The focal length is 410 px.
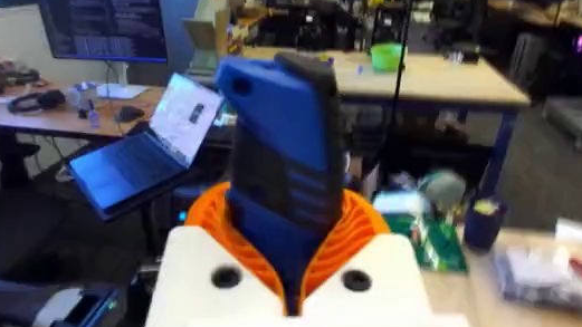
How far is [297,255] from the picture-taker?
0.168 meters

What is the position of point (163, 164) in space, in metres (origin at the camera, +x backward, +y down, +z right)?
(-1.098, 0.003, -0.345)

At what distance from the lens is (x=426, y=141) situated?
7.616ft

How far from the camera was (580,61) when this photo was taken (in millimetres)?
4137

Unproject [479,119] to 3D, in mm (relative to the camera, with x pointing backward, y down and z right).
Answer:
(-3673, -386, 1669)

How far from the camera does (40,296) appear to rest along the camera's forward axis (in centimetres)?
42.4

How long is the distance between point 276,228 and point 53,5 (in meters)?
2.147

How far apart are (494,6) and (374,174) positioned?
585.5 cm

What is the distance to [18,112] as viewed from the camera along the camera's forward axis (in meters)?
1.746

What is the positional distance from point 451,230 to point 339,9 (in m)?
4.097

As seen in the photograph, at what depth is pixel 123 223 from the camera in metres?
2.312

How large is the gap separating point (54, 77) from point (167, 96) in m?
1.913

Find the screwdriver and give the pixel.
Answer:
[285, 157]

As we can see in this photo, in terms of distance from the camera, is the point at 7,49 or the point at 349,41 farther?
the point at 349,41

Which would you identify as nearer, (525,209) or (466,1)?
(525,209)

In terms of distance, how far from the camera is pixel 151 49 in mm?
1851

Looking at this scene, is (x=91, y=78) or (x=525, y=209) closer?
(x=525, y=209)

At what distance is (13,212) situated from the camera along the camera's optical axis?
1627 mm
